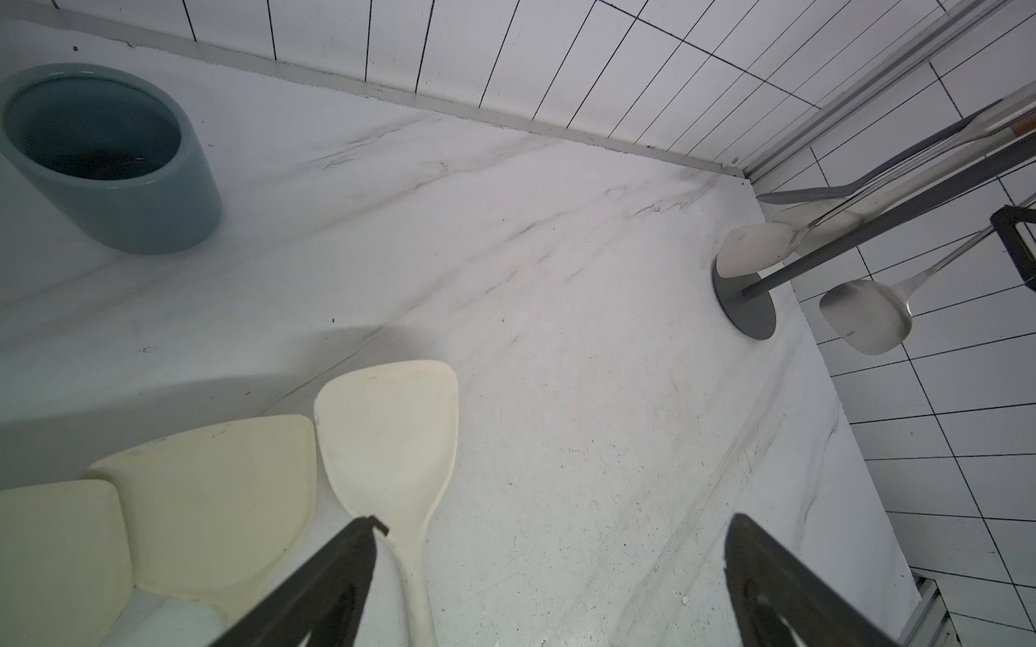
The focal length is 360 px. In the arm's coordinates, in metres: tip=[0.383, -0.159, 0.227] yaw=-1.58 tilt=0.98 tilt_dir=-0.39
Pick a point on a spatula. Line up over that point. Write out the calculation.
Spatula: at (383, 410)
Going straight down, the gripper lands at: (399, 510)
Gap right in the picture ~ -0.023 m
Gap up in the picture ~ 0.059 m
Picture right, in the arm's axes = (cos(yaw), sin(yaw)) = (cos(-1.58), sin(-1.58)) = (-0.009, -1.000)
Picture up, in the arm's axes = (-sin(yaw), cos(yaw)) = (1.000, -0.009)
Move = gap right * picture right + gap up * picture up = -0.023 * (-0.009, -1.000) + 0.059 * (1.000, -0.009) = (0.059, 0.022) m
Goal = tip + move = (0.383, -0.159) + (0.059, 0.022) = (0.442, -0.137) m
Distance to move = sqrt(0.059**2 + 0.022**2) = 0.063 m
Already lined up (within 0.02 m)? 0.063 >= 0.02, so no
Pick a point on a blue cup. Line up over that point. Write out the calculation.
Blue cup: at (124, 190)
Going straight down, the gripper lands at: (399, 510)
Gap right in the picture ~ -0.167 m
Gap up in the picture ~ 0.144 m
Picture right, in the arm's axes = (cos(yaw), sin(yaw)) = (cos(-1.58), sin(-1.58)) = (-0.009, -1.000)
Picture up, in the arm's axes = (-sin(yaw), cos(yaw)) = (1.000, -0.009)
Move = gap right * picture right + gap up * picture up = -0.167 * (-0.009, -1.000) + 0.144 * (1.000, -0.009) = (0.146, 0.166) m
Goal = tip + move = (0.383, -0.159) + (0.146, 0.166) = (0.529, 0.007) m
Distance to move = sqrt(0.146**2 + 0.166**2) = 0.221 m
Already lined up (within 0.02 m)? 0.221 >= 0.02, so no
